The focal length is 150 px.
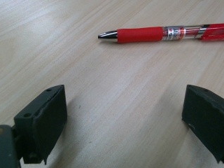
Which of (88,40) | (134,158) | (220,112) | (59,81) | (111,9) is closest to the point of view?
(220,112)

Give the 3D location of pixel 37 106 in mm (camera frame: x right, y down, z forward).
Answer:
(-32, 9, 64)

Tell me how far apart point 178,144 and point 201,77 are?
0.182 ft

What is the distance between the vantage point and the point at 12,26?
14.0cm

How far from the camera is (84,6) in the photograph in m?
0.156

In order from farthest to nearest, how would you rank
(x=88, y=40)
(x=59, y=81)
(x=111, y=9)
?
(x=111, y=9)
(x=88, y=40)
(x=59, y=81)

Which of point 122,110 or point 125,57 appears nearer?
point 122,110

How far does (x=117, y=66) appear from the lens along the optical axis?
0.120 meters

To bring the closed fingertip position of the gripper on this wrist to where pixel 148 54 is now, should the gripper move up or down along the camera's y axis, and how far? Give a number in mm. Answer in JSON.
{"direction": "up", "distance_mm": 31}

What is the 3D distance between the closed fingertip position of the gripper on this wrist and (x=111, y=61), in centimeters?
2.8

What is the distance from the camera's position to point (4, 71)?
11.4cm

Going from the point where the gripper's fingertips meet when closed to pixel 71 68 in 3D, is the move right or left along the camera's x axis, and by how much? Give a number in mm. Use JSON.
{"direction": "left", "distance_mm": 40}

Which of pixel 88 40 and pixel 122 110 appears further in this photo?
pixel 88 40

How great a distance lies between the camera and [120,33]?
12.6 cm

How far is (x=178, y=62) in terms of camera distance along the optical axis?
0.123 metres

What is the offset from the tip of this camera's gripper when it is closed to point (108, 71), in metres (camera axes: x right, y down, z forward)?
(-0.011, -0.016, 0.005)

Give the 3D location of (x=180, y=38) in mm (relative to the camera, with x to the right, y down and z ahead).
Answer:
(60, -39, 133)

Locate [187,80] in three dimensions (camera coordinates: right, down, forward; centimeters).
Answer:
(5.7, -0.3, 11.5)

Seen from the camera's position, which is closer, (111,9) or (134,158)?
(134,158)

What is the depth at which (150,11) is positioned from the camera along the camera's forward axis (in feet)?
0.507

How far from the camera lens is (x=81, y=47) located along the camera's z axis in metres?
0.129

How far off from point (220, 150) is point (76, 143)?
0.073 meters

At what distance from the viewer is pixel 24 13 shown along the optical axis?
149 millimetres

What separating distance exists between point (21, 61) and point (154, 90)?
0.106 m

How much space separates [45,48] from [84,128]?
77mm

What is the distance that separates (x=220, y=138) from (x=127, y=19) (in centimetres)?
12.4

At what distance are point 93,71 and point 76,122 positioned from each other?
0.041 m
